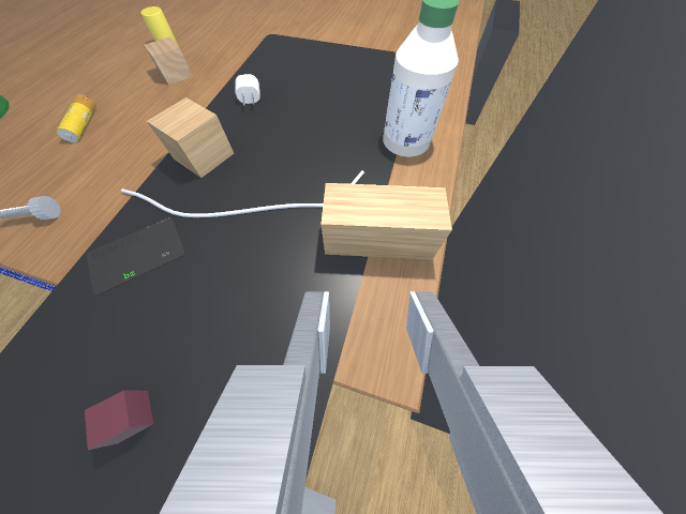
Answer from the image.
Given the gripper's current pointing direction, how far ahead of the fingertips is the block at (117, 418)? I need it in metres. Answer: 0.019 meters.
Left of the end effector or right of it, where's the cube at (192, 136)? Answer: Left.
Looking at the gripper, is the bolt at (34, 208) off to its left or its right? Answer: Left.
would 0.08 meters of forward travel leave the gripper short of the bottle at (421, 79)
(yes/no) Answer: Yes.
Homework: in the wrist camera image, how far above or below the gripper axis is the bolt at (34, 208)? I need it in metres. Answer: Up 0.017 meters.
